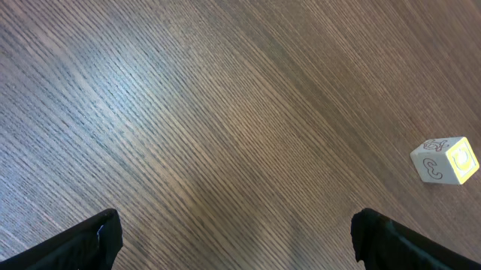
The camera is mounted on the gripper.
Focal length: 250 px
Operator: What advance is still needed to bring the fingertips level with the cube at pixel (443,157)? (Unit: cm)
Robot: 9.7 cm forward.
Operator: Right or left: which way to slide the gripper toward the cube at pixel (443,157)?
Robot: That's right.
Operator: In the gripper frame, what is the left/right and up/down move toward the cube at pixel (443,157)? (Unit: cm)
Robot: Move 16.4 cm right and 3.0 cm down.
